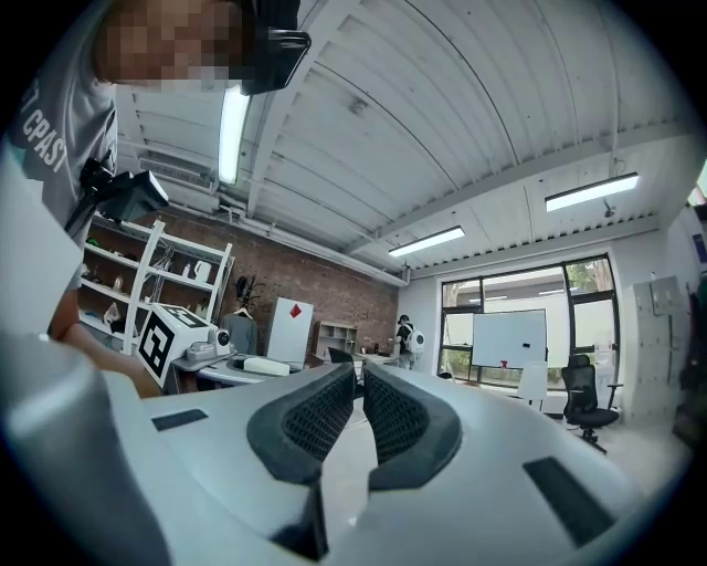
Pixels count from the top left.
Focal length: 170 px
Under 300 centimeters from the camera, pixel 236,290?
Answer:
yes
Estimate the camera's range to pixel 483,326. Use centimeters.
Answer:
approx. 243.1 centimeters
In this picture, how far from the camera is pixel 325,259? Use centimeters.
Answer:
approx. 326.7 centimeters
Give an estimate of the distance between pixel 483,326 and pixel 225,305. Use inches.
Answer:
approx. 168.7 inches
